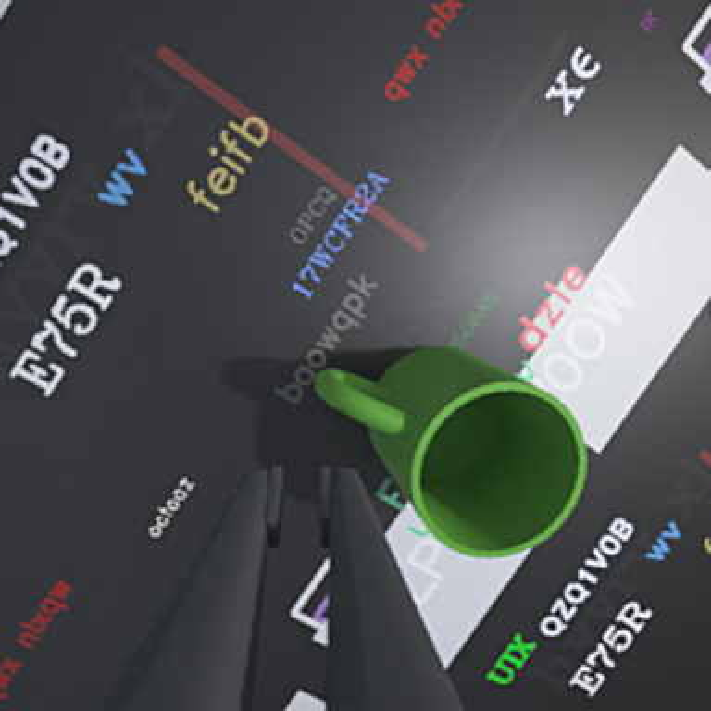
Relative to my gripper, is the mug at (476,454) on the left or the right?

I'd say right.

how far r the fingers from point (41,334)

Roughly 6.9 inches.

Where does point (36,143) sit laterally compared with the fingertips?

It comes to 4.5 inches left.

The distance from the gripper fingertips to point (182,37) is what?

It's 7.9 inches.

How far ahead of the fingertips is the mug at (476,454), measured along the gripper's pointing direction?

The mug at (476,454) is 4.5 inches ahead.

